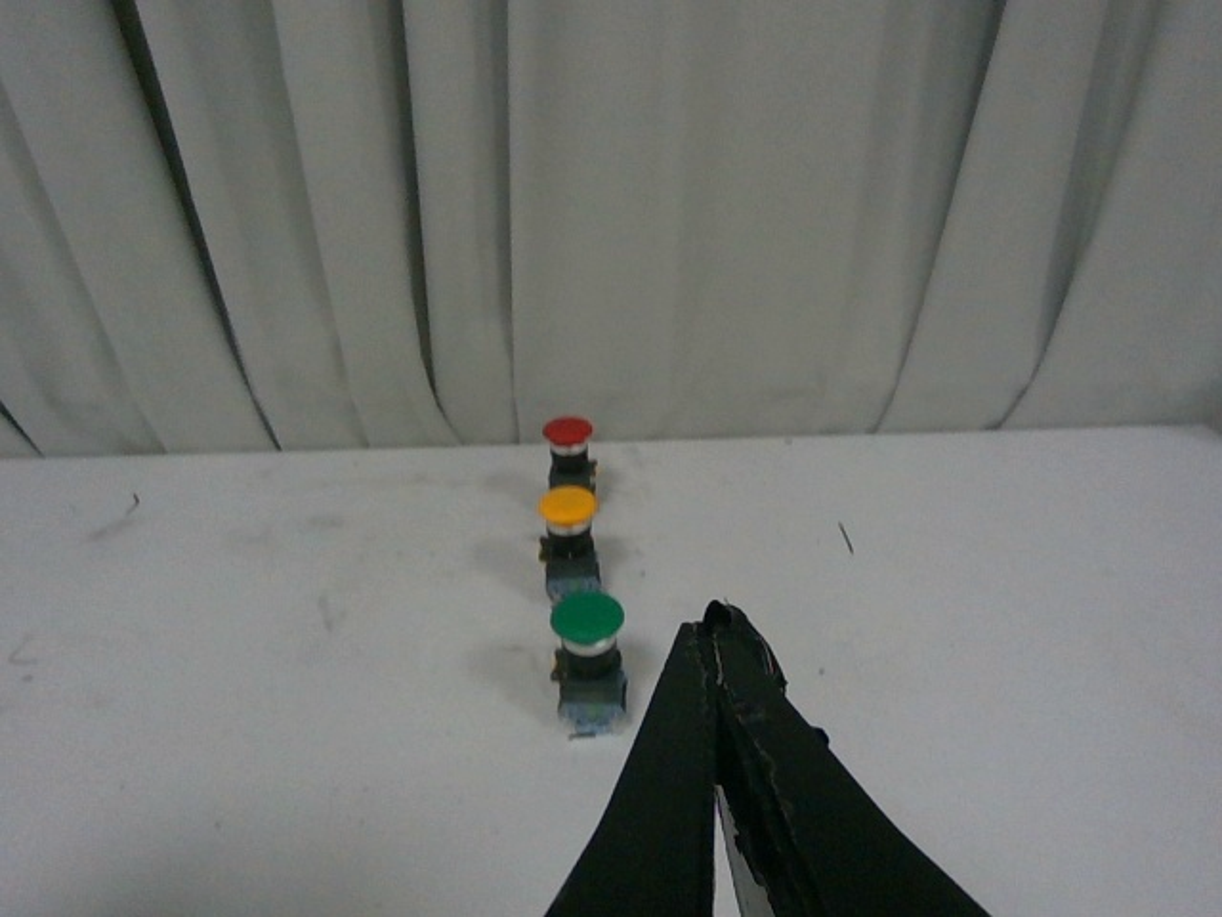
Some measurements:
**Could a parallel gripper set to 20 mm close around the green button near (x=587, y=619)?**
no

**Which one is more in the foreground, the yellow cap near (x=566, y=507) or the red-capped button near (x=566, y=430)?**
The yellow cap, it seems.

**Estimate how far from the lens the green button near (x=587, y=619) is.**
The camera is 15.2 in from the green button near (x=587, y=619).

